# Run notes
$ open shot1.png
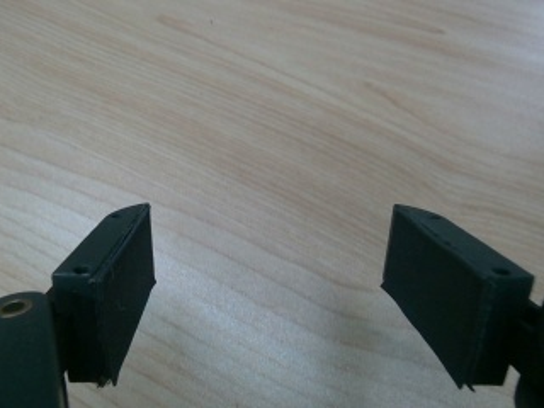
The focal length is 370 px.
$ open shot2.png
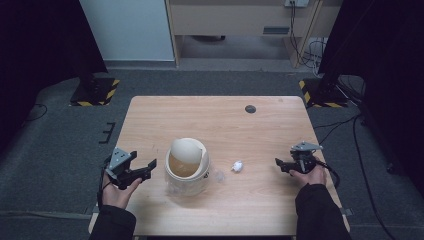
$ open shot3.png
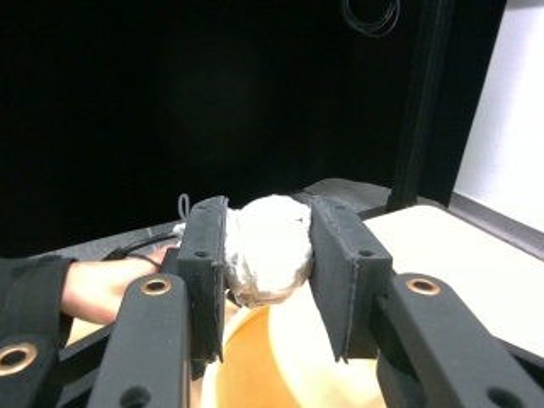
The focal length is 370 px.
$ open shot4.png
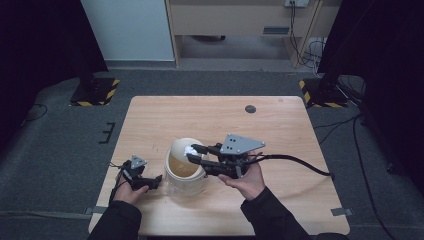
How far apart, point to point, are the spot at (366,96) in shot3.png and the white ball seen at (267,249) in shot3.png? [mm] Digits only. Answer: 1587
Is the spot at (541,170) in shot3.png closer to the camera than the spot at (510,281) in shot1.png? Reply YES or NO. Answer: NO
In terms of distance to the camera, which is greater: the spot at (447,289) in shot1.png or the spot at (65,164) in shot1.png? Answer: spot at (65,164) in shot1.png
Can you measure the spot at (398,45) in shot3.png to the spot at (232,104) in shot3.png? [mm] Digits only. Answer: 664
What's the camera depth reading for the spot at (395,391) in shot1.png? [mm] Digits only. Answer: 119
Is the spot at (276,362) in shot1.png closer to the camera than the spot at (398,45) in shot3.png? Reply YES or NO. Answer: YES
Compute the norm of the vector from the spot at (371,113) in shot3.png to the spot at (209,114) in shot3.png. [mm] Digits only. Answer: 693
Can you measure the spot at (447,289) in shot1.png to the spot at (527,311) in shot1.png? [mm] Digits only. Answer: 13
